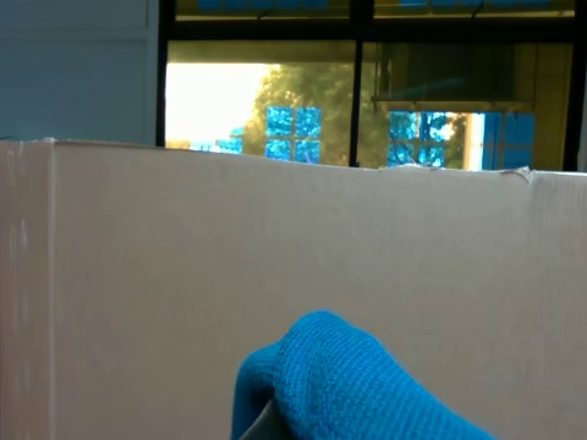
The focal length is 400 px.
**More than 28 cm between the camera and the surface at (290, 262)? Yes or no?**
yes

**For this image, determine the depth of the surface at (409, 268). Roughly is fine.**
It's roughly 52 cm from the lens.

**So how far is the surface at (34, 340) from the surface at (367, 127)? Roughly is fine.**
About 199 cm apart.

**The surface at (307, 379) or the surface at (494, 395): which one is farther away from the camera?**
It would be the surface at (494, 395).

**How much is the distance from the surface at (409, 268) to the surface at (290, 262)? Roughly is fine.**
It's about 16 cm.

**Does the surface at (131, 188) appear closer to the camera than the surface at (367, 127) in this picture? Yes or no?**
yes

